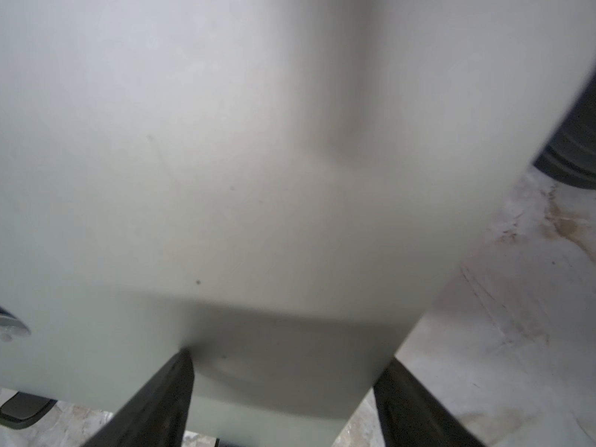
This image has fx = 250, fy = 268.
lens-to-spot at pixel 103,171 distance	52 millimetres
range delta the spot at pixel 512,273 minus the spot at pixel 156,324	96 millimetres
closer to camera (the spot at pixel 111,390 vs the spot at pixel 426,406)	The spot at pixel 426,406
